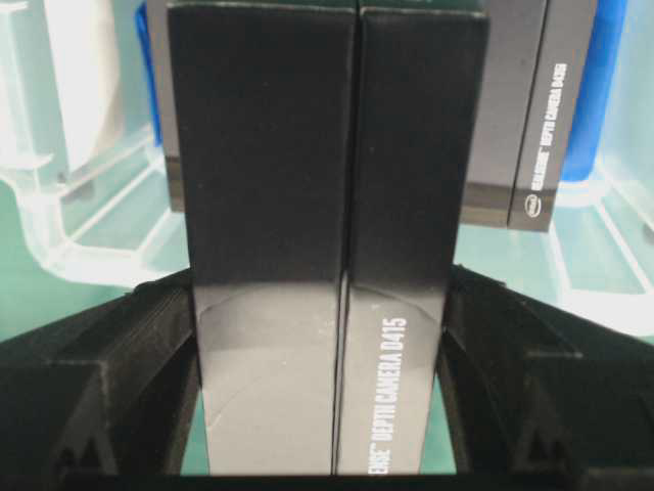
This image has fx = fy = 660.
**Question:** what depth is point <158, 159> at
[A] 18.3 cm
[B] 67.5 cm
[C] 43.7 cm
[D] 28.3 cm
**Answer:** C

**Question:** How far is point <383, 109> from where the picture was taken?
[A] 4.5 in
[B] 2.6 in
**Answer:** A

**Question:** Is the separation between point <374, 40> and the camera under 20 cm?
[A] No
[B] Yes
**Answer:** B

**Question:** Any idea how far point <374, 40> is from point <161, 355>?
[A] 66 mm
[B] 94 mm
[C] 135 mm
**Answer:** A

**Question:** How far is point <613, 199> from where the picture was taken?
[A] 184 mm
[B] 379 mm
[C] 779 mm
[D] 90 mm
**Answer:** B

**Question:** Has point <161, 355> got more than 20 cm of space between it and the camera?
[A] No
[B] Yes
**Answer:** A

